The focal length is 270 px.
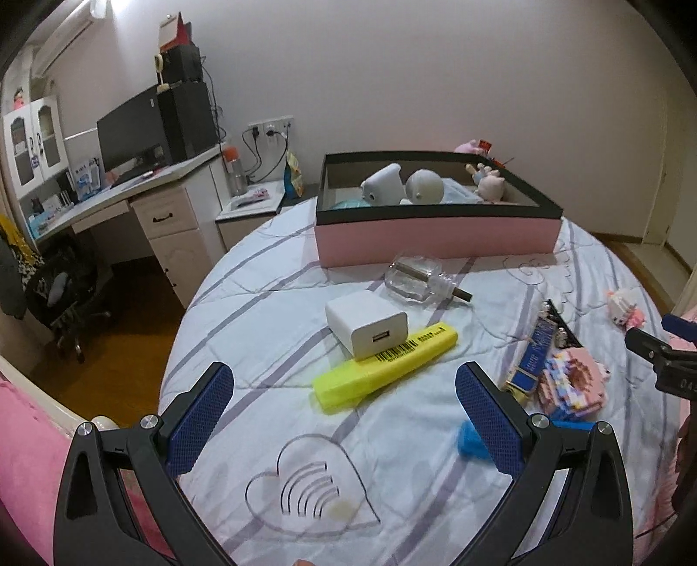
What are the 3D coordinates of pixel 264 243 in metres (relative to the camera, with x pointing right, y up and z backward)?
(-0.088, 0.049, -0.296)

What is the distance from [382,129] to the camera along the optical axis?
1.171m

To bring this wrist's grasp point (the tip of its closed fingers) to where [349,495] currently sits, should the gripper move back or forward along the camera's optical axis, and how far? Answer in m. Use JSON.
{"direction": "back", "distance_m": 0.027}

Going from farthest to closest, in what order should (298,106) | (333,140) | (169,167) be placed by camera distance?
(333,140), (298,106), (169,167)

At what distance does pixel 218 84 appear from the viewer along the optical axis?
0.961 meters

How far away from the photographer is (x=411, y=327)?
0.189 meters

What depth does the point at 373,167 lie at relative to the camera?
401 millimetres

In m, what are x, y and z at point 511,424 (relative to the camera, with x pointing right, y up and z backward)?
(0.051, -0.042, -0.061)

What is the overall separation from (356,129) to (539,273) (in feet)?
4.037

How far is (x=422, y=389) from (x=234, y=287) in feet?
0.607

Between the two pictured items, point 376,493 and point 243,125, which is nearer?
point 376,493

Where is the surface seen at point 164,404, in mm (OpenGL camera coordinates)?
(-127, -85, -148)

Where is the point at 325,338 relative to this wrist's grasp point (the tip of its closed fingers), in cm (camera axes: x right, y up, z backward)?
(-1.1, -0.2, -5.7)

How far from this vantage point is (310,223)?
1.078 feet

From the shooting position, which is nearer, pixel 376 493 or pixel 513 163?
pixel 376 493

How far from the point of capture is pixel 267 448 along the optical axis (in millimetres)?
126

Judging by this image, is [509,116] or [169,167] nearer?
[169,167]

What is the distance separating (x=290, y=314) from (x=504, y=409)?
0.168 meters

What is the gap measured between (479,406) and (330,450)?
8.4cm

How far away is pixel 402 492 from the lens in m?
0.102

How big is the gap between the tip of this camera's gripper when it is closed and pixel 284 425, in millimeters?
56

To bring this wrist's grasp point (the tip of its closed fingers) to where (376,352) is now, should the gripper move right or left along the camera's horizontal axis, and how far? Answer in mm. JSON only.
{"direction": "right", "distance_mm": 22}

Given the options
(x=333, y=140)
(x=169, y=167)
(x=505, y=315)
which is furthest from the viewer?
(x=333, y=140)

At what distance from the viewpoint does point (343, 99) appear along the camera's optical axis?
1.071 m

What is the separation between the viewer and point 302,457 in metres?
0.121

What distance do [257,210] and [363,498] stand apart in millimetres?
1123

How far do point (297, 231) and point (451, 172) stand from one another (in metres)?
0.286
